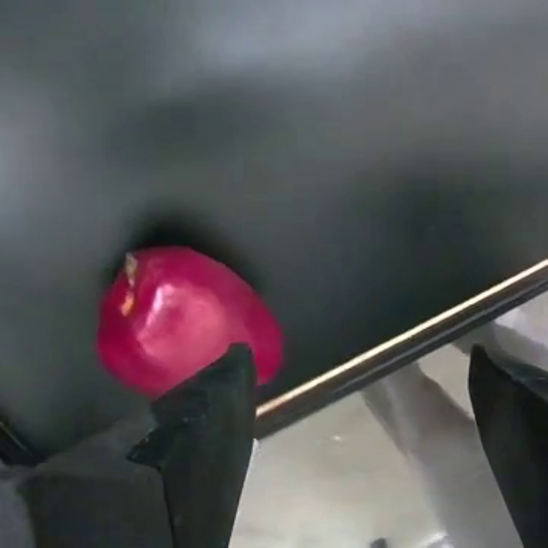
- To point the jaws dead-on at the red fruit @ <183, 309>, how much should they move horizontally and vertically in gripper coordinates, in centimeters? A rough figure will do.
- Left: 7 centimeters, down: 3 centimeters.
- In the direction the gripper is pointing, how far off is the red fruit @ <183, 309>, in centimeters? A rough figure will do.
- 9 centimeters.
